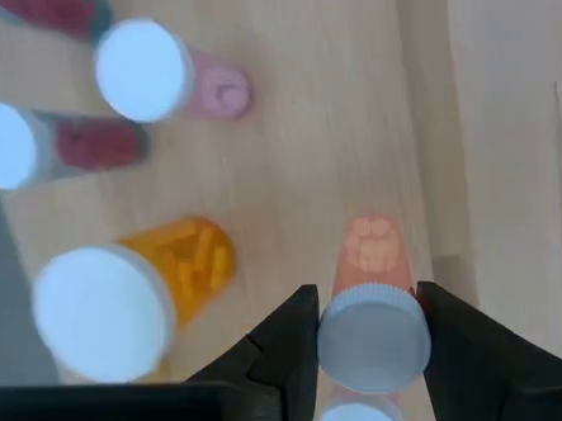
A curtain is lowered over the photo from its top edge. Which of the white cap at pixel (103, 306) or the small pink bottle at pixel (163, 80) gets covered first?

The small pink bottle.

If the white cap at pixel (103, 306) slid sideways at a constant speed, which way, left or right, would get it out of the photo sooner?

Left.

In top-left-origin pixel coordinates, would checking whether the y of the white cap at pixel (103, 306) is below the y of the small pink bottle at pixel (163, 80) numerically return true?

No.

